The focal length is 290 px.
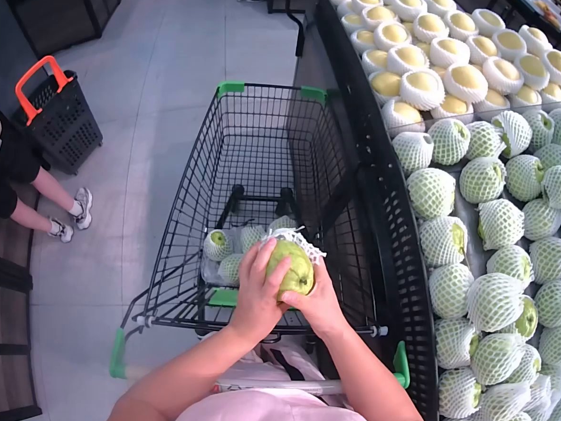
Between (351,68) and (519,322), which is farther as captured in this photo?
(351,68)

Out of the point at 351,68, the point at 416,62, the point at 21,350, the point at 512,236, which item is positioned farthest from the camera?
the point at 21,350

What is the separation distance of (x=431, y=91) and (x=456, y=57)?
5.82 inches

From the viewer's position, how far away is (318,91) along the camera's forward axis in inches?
34.45

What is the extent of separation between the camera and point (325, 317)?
389 millimetres

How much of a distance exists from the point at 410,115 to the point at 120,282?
57.88 inches

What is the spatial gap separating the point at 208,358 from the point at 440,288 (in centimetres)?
38.9

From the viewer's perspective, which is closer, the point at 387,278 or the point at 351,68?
the point at 387,278

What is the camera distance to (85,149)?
145.6 cm

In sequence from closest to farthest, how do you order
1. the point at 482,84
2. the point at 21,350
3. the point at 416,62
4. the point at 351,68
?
the point at 482,84
the point at 416,62
the point at 351,68
the point at 21,350

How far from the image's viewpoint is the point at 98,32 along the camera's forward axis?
209.4 centimetres

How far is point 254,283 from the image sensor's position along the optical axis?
38.8 centimetres

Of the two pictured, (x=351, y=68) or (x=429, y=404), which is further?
(x=351, y=68)

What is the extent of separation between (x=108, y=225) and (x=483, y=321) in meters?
1.666

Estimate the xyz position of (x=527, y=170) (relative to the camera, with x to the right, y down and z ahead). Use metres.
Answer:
(0.505, -0.092, 0.438)

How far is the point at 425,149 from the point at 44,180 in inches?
59.54

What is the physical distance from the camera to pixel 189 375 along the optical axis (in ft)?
1.134

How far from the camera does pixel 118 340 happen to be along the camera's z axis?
416 millimetres

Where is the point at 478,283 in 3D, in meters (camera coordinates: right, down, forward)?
(0.335, 0.117, 0.400)

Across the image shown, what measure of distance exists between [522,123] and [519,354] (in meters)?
0.457

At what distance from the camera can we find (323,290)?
413mm

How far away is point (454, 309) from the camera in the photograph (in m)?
0.413

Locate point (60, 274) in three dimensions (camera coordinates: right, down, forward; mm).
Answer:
(-1248, 345, 1289)
